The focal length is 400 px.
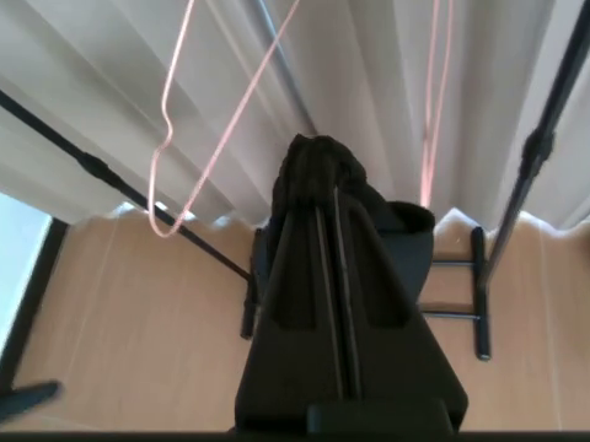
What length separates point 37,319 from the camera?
1.707 m

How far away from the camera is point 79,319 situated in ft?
5.397

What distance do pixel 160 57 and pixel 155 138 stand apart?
363 mm

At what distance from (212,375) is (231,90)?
0.996m

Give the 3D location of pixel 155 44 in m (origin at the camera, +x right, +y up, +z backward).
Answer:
(-0.233, 0.295, -0.665)

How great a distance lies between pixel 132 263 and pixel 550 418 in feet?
5.098

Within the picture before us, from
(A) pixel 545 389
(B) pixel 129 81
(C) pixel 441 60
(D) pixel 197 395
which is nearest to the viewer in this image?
(C) pixel 441 60

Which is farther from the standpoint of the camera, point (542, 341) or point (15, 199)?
point (15, 199)

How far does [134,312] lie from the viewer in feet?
5.193

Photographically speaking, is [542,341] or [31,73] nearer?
[31,73]

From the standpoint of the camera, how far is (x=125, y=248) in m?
1.744

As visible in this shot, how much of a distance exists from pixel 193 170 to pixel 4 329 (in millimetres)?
1111

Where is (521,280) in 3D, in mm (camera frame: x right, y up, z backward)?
(692, -181, -1215)

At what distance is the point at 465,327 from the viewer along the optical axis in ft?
3.962

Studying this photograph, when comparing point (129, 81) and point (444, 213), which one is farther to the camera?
point (444, 213)

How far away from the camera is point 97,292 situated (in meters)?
1.678

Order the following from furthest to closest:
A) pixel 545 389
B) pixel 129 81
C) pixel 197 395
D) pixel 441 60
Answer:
1. pixel 197 395
2. pixel 545 389
3. pixel 129 81
4. pixel 441 60

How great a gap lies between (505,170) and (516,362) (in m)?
0.604

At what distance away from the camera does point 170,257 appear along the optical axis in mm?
1654

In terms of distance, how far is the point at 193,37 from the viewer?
69.3 cm

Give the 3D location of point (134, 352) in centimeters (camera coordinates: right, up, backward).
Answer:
(-60.5, -49.8, -150.3)

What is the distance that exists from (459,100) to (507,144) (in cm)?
12.9

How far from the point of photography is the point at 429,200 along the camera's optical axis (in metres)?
1.163
